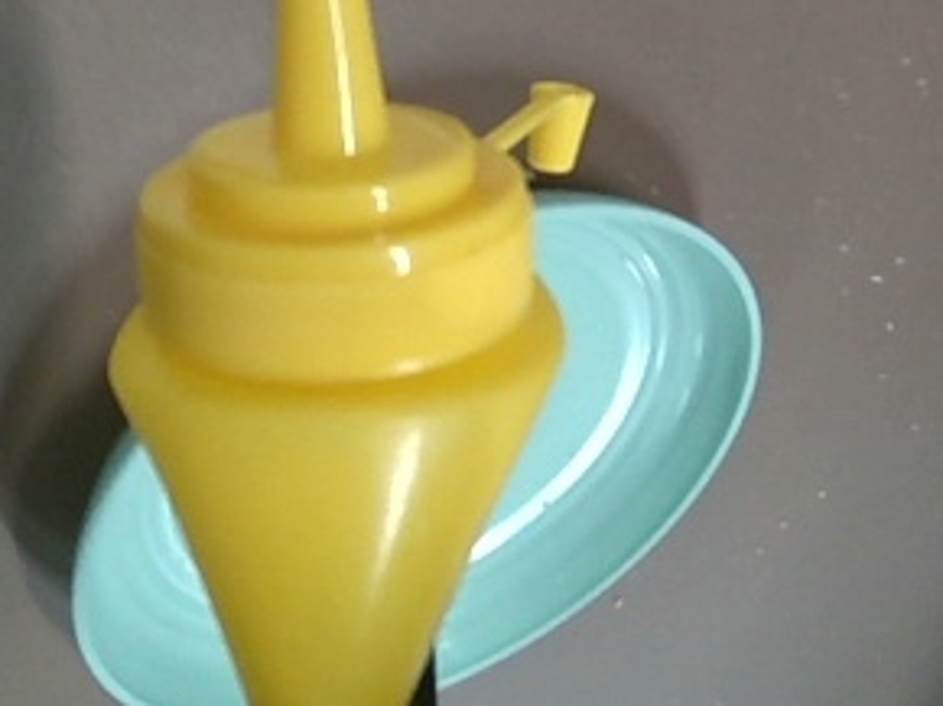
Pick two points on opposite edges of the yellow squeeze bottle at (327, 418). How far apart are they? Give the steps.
Real span ≈ 3.8 cm
Endpoints: (114, 347), (506, 479)
Span in pixels = √((506 − 114)² + (479 − 347)²) = 414 px
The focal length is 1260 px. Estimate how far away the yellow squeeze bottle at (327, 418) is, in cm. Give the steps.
Distance = focal length × real span ÷ span in pixels = 1260 × 3.8 ÷ 414 = 11.6 cm
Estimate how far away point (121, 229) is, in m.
0.269
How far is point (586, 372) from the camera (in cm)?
37.2
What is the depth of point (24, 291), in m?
0.267
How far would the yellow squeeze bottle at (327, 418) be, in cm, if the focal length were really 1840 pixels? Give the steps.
Distance = focal length × real span ÷ span in pixels = 1840 × 3.8 ÷ 414 = 16.9 cm
